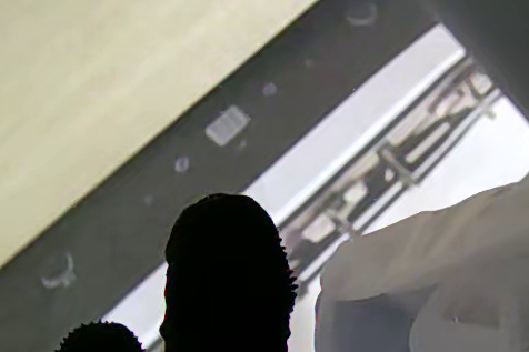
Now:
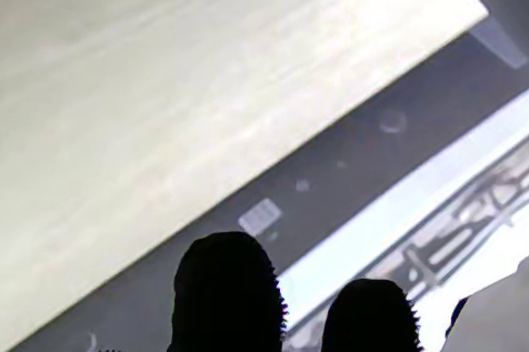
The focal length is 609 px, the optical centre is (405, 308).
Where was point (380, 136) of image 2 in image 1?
[348, 29]
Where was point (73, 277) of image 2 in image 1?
[39, 197]
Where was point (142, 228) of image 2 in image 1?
[103, 142]
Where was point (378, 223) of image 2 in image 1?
[351, 124]
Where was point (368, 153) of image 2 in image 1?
[337, 50]
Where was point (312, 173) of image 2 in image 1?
[280, 75]
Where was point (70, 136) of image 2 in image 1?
out of view
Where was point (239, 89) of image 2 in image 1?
out of view
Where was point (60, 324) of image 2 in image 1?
[37, 247]
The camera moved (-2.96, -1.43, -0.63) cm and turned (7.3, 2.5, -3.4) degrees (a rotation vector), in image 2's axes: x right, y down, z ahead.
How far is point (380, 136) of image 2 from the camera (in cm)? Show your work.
Same point in image 1: (348, 29)
Lens distortion: small
Corrected for the turn = (348, 29) rotated by (-7.3, -2.5, 3.4) degrees = (338, 114)
Shift in x = 338 - 380 = -42 px
Pixels from centre = 338 - 405 = -67 px
Depth = (focal length * move right - pixels from centre * move ahead) / shift = (609 * (-2.96) - (-67) * (-0.63)) / (-42) = (-1802.64 - 42.21) / (-42) = -1844.85 / (-42) = 43.9 cm
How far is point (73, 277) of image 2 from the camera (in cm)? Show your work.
Same point in image 1: (39, 197)
Lens distortion: small
Corrected for the turn = (39, 197) rotated by (-7.3, -2.5, 3.4) degrees = (14, 251)
Shift in x = 14 - 73 = -59 px
Pixels from centre = 14 - 405 = -391 px
Depth = (focal length * move right - pixels from centre * move ahead) / shift = (609 * (-2.96) - (-391) * (-0.63)) / (-59) = (-1802.64 - 246.33) / (-59) = -2048.97 / (-59) = 34.7 cm
